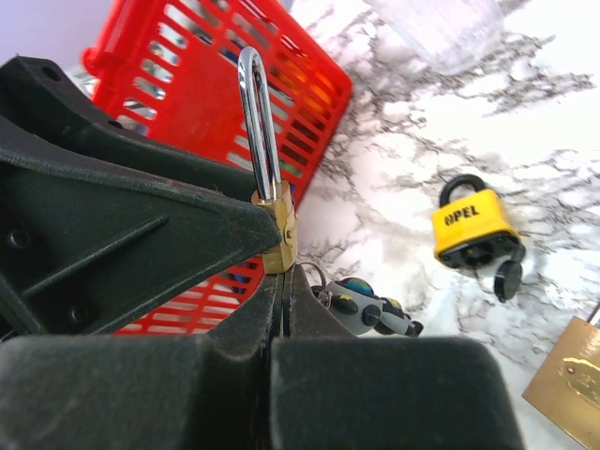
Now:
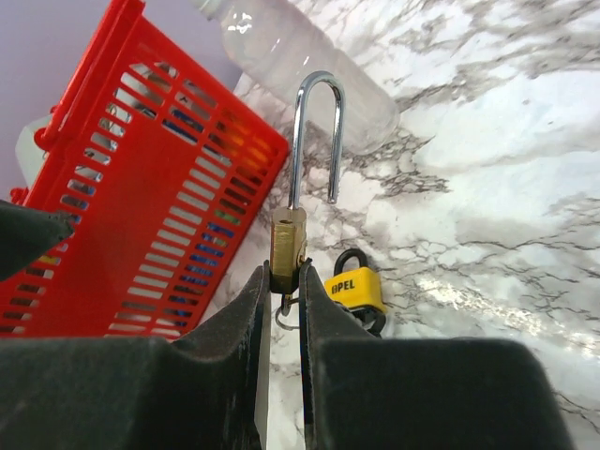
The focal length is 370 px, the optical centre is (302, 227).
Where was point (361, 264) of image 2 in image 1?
[478, 189]
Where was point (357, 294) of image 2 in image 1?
[486, 220]
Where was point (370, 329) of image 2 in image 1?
[508, 261]
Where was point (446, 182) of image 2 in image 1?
[591, 77]
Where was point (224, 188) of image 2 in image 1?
[286, 133]
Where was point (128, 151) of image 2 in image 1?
[184, 81]
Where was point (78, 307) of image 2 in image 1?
hidden
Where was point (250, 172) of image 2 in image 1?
[313, 115]
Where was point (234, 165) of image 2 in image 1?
[296, 105]
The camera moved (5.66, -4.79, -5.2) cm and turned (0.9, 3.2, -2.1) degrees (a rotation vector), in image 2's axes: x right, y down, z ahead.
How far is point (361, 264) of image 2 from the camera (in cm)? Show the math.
In image 1: (478, 189)
Lens distortion: small
With the camera's turn undone = (478, 189) rotated by (-0.9, -3.2, 2.1) degrees = (454, 202)
Shift in x = 454 - 361 = 93 px
Pixels from centre = 454 - 302 = 152 px
Depth = (focal length * move right - pixels from centre * move ahead) / shift = (370 * 5.66 - 152 * (-5.2)) / 93 = (2094.2 - (-790.4)) / 93 = 2884.6 / 93 = 31.0 cm
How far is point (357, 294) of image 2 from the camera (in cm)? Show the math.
In image 1: (486, 220)
Lens distortion: small
With the camera's turn undone = (486, 220) rotated by (-0.9, -3.2, 2.1) degrees = (461, 232)
Shift in x = 461 - 357 = 104 px
Pixels from centre = 461 - 302 = 159 px
Depth = (focal length * move right - pixels from centre * move ahead) / shift = (370 * 5.66 - 159 * (-5.2)) / 104 = (2094.2 - (-826.8)) / 104 = 2921 / 104 = 28.1 cm
